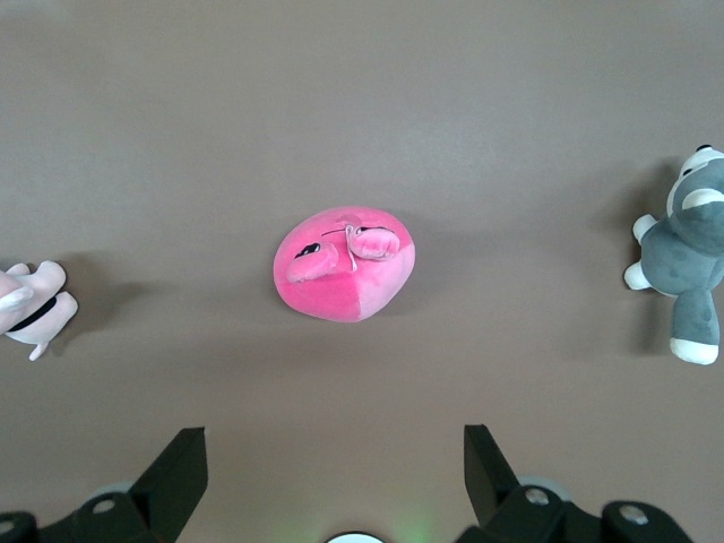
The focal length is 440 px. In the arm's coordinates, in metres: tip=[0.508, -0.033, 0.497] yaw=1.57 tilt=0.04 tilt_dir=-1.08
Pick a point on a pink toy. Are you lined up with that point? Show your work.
Pink toy: pixel (345, 263)
Spot straight below the gripper: (364, 276)
Offset right in the image ≈ -0.024 m
Offset up in the image ≈ 0.018 m
Image right, in the arm's axes = (cos(yaw), sin(yaw)) = (cos(1.57), sin(1.57)) = (0.001, 1.000)
Image up, in the arm's axes = (-sin(yaw), cos(yaw)) = (-1.000, 0.001)
Move = offset right · image right + offset up · image up = -0.024 · (0.001, 1.000) + 0.018 · (-1.000, 0.001) = (-0.018, -0.024) m
Target = tip + move = (0.508, -0.033) + (-0.018, -0.024) = (0.490, -0.057) m
Length of the move = √((-0.018)² + (-0.024)²) = 0.030 m
Lined up (within 0.02 m)? 0.030 ≥ 0.02, so no
